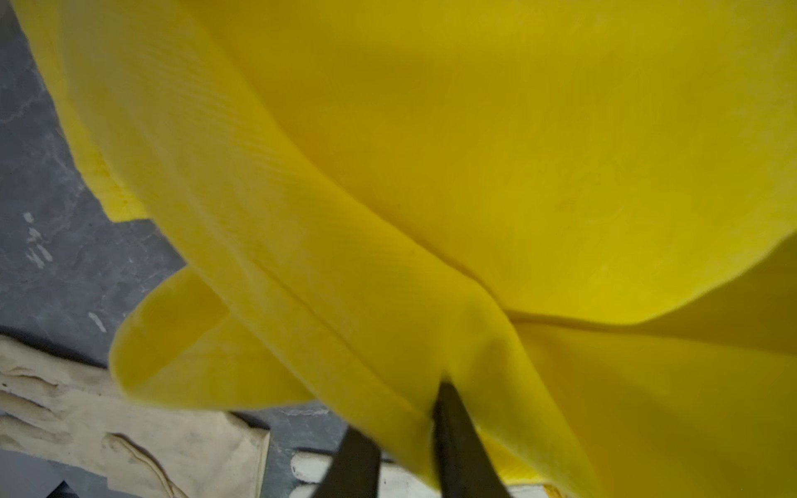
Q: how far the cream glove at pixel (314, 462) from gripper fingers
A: The cream glove at pixel (314, 462) lies roughly 0.160 m from the fingertips.
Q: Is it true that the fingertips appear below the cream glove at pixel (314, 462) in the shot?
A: No.
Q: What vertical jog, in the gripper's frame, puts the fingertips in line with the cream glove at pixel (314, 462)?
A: The up/down offset of the cream glove at pixel (314, 462) from the tool axis, in gripper coordinates, is 0.137 m down.
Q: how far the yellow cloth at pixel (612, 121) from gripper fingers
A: The yellow cloth lies roughly 0.098 m from the fingertips.
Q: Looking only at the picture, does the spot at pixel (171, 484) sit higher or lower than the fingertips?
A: In the picture, the spot at pixel (171, 484) appears lower than the fingertips.
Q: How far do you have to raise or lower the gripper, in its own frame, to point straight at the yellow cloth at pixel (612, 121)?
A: The up/down offset of the yellow cloth at pixel (612, 121) from the tool axis, in the gripper's own frame, is 0.082 m up.
